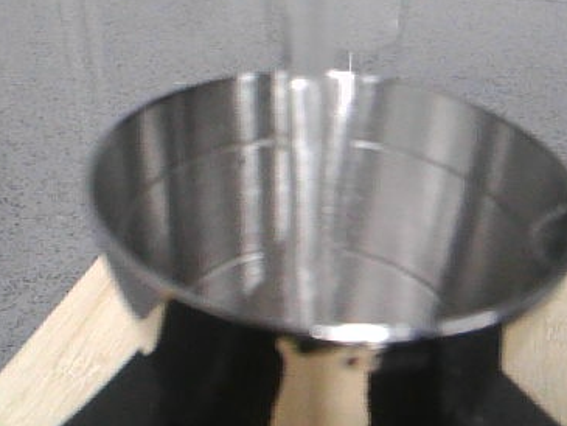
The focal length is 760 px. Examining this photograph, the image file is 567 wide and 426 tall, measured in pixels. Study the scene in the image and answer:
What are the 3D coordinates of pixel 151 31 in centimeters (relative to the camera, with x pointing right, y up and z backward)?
(-11.5, 15.7, -65.6)

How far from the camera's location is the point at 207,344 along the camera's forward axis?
67mm

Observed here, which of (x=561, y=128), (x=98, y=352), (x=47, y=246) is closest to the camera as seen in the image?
(x=98, y=352)

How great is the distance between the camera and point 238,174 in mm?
103

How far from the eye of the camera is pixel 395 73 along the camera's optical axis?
583mm

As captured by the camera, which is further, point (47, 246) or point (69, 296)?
point (47, 246)

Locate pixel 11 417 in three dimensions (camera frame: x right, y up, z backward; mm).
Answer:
(-95, -71, -286)

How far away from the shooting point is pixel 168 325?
7.0 centimetres

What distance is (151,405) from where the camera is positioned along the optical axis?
0.282 feet

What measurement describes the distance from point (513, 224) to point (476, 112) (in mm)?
16

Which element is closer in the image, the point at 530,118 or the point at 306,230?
the point at 306,230

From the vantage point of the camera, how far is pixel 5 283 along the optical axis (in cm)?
37.6

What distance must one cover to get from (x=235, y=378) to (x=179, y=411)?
16mm

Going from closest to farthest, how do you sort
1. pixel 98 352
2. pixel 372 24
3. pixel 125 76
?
1. pixel 98 352
2. pixel 125 76
3. pixel 372 24

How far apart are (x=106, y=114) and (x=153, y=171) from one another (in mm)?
447

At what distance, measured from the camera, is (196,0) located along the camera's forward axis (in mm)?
728

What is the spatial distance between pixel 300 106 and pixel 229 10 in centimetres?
63.3

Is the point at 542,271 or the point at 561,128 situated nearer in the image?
the point at 542,271

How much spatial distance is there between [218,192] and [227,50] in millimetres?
542

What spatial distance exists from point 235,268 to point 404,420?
4.4cm

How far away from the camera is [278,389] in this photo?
0.219 feet

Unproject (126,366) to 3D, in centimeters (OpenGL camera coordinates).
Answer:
(-1.8, -1.8, -9.4)

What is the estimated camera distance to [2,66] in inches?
23.25
